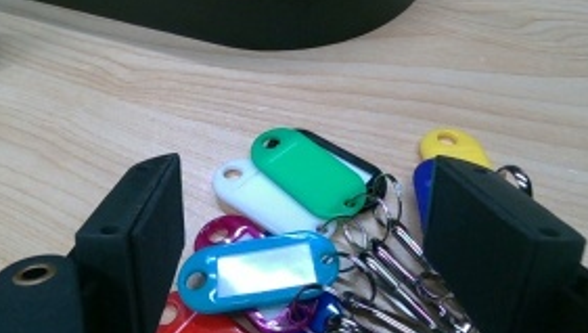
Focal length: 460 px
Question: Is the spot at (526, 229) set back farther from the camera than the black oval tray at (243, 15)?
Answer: No.

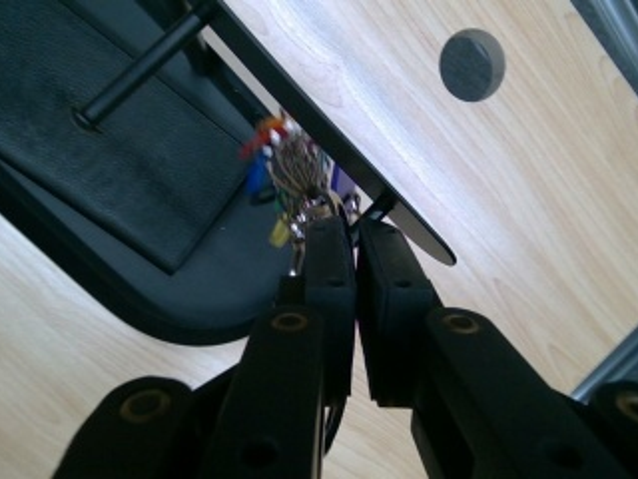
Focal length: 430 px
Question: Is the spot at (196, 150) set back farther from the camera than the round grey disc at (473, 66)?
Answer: No.

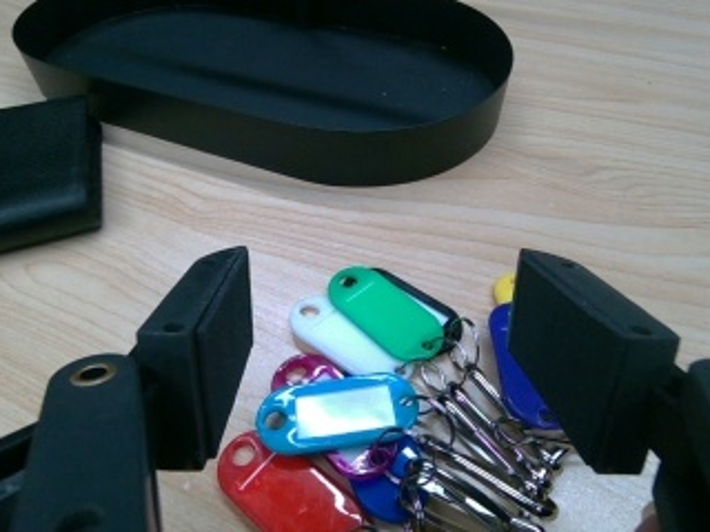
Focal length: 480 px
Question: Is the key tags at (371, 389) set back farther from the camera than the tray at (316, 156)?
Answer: No.

